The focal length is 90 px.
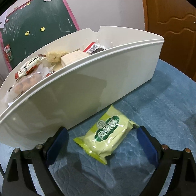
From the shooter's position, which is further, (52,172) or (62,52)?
(62,52)

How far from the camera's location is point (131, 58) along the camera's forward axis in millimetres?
91

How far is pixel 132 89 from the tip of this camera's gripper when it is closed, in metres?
0.076

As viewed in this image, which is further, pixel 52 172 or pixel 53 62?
pixel 53 62

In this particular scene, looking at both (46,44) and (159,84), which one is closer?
(159,84)

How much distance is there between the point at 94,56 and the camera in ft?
0.235

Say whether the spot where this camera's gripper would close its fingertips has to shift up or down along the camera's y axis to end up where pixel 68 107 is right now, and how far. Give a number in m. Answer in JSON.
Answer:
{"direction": "up", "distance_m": 0.031}

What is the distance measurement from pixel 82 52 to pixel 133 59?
138mm

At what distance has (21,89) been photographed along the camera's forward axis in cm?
13.4

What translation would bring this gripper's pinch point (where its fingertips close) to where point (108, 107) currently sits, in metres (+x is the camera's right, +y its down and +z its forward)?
(0.011, -0.027, 0.007)

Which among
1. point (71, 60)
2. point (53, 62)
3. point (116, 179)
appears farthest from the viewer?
point (53, 62)

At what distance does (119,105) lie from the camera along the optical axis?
0.136 meters

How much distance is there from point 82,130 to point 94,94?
55 mm

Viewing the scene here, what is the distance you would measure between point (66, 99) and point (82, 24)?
2.806 feet

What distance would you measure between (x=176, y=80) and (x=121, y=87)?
144 millimetres

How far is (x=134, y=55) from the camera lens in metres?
0.091

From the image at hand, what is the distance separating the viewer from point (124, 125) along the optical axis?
0.325ft

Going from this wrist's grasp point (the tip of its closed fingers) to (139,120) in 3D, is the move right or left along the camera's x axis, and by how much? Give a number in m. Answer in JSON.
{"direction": "right", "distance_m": 0.053}

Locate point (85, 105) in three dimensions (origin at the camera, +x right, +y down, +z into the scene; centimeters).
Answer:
(-1.4, 0.9, 10.9)

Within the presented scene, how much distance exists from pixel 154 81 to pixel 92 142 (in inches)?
6.11

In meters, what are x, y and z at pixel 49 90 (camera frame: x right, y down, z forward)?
(-0.039, -0.006, 0.069)

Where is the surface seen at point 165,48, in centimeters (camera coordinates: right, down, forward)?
(88.2, -67.0, 86.0)

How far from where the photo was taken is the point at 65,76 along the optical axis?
0.069 metres

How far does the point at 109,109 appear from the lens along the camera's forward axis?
11.9 cm

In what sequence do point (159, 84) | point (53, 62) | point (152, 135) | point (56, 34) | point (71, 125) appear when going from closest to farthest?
point (152, 135) → point (71, 125) → point (159, 84) → point (53, 62) → point (56, 34)

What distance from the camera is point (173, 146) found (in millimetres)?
78

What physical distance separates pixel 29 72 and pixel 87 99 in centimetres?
15.7
